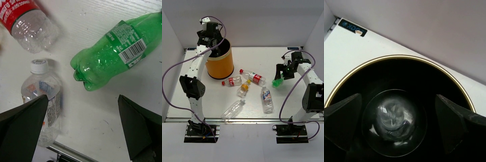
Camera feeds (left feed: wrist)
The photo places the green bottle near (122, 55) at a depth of sixteen centimetres.
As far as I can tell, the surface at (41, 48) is twenty-three centimetres from the camera.
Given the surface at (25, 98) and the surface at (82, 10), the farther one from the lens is the surface at (25, 98).
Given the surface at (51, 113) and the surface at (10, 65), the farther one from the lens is the surface at (10, 65).
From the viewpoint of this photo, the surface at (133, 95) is twenty-three centimetres away.
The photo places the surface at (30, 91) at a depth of twenty-four centimetres.
